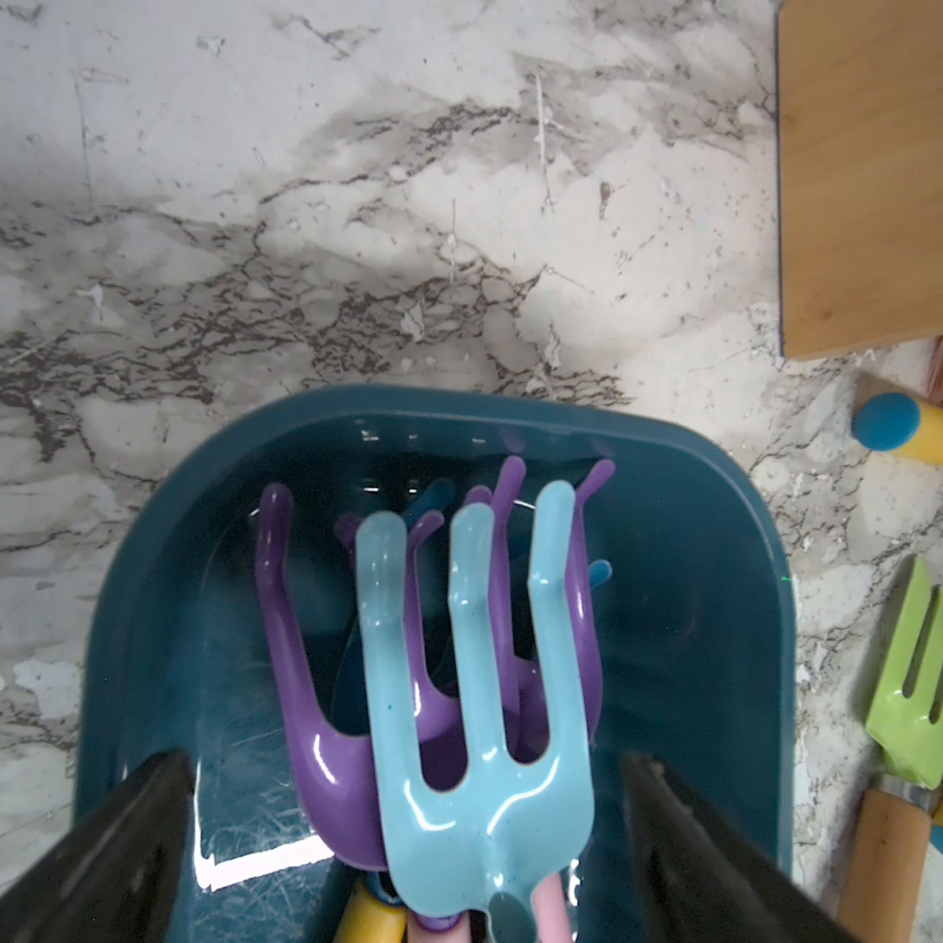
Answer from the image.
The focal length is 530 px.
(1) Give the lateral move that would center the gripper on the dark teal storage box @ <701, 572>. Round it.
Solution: Right by 3 in
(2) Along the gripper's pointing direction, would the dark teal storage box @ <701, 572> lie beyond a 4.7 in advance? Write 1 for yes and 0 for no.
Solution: 0
